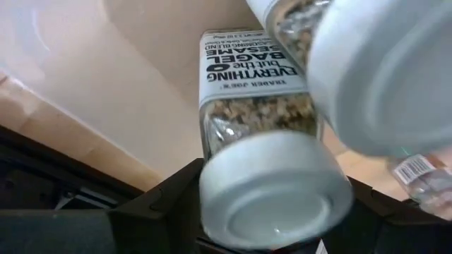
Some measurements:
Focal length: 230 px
How much should the hand move up or down, in its own frame, to line up with the white-capped seasoning jar at column 271, row 152? [centimetres]
Answer:
up by 2.9 centimetres
